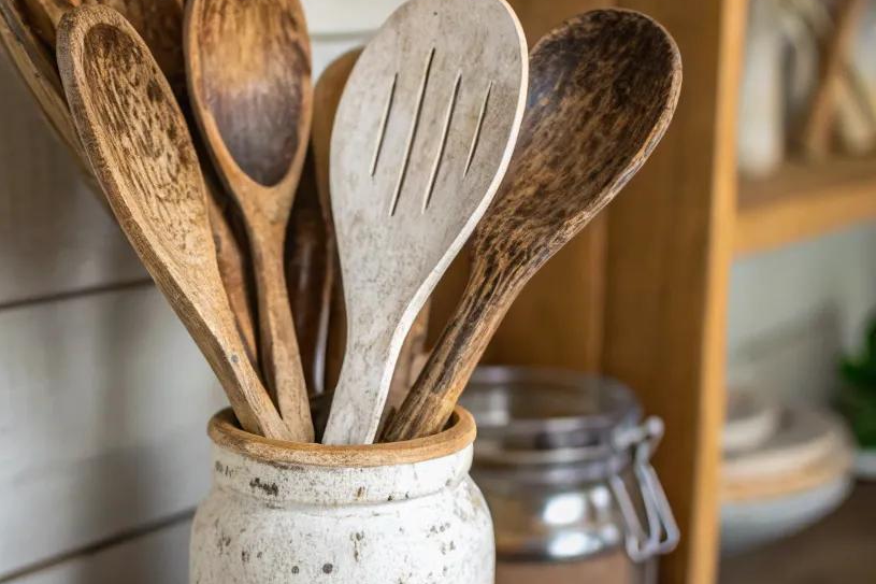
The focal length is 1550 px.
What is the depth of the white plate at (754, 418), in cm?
137.9
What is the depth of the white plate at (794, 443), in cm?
130.4
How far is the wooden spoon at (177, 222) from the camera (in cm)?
68.0
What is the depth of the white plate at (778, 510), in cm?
123.7
